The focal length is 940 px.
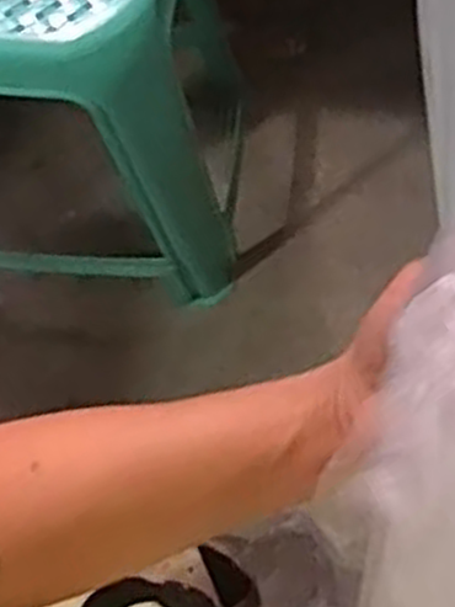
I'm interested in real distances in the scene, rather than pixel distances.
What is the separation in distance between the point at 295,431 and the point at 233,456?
2.6 centimetres

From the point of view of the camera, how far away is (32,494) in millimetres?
384

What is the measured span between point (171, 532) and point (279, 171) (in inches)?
41.10

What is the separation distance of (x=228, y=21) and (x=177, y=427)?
1.163 metres

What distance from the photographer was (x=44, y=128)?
1466 millimetres

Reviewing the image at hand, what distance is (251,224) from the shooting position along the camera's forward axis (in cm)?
137.5

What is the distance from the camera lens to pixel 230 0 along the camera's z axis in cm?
144.8

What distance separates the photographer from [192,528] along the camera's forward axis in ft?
1.293

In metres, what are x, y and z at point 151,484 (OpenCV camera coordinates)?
(-0.029, 0.069, 0.387)

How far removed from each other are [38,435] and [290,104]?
3.538ft

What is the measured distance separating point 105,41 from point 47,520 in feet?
1.968

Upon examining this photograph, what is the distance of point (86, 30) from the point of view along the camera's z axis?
880 mm

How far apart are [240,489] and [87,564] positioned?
0.213 feet

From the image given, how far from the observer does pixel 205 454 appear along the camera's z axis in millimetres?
388

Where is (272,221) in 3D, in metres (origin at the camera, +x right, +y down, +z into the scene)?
(0.066, -0.122, 1.374)

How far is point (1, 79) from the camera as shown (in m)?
0.889

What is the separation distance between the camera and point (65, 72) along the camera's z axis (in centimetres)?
88.4

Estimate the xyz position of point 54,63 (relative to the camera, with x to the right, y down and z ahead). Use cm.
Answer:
(-16.1, -22.5, 87.8)
